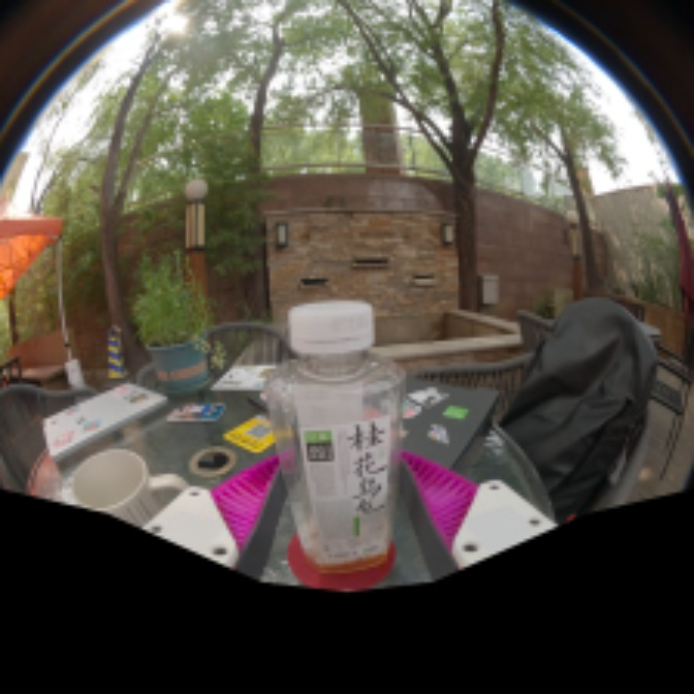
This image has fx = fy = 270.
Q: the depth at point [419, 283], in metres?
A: 3.539 m
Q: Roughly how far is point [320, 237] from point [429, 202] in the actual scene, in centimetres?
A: 158.5 cm
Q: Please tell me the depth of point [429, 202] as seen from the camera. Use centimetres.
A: 326.2 cm
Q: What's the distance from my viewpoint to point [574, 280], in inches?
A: 142.9 in
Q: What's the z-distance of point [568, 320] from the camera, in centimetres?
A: 39.3 cm
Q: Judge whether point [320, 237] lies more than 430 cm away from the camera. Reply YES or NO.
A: NO
